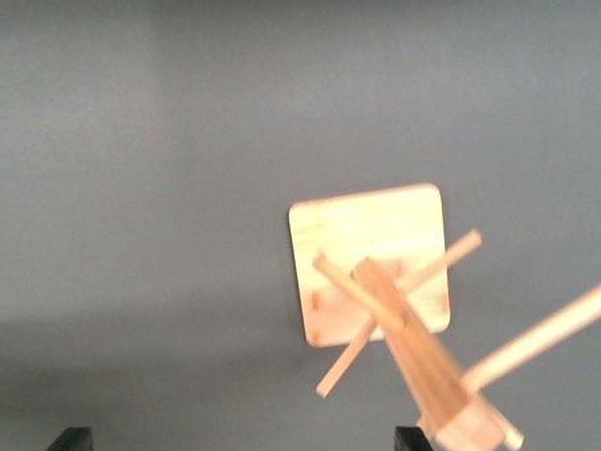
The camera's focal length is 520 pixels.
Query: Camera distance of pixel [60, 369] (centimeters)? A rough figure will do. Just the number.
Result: 58
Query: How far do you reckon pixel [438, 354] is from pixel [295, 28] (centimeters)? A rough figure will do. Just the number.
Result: 37
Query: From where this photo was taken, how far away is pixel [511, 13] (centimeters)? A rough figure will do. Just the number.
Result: 54
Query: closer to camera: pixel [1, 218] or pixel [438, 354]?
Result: pixel [438, 354]
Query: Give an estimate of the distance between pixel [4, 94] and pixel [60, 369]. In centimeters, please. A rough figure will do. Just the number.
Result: 31
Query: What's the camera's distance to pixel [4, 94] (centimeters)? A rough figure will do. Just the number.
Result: 53
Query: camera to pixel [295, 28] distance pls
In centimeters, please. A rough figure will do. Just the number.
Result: 53
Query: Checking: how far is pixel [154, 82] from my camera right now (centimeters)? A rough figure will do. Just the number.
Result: 54
